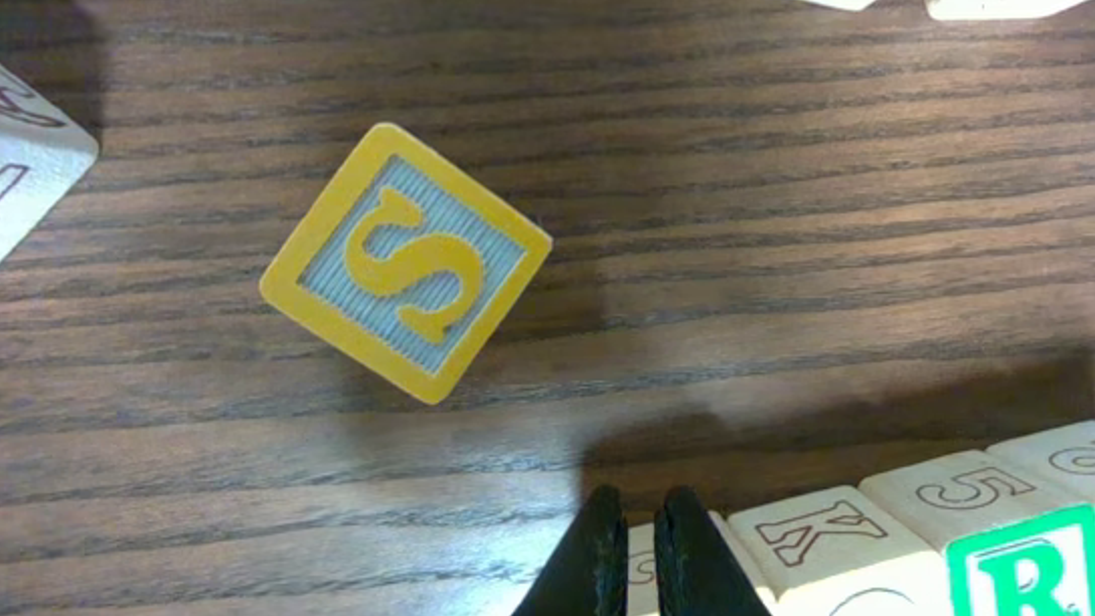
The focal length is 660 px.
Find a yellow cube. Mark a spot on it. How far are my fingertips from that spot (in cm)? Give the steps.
Where the fingertips would meet: at (630, 522), depth ~ 9.5 cm
Yellow cube: at (411, 258), depth ~ 9.1 cm
Forward = object depth - fingertip depth = 9.1 - 9.5 = -0.4 cm
Right of the fingertips ~ -3.0 cm
Down from the fingertips ~ -3.8 cm
Distance = sqrt(forward**2 + right**2 + down**2) = sqrt((-0.4)**2 + (-3.0)**2 + (-3.8)**2) = 4.9 cm
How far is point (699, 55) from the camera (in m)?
0.126
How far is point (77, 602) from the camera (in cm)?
11.5
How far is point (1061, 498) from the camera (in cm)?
11.7
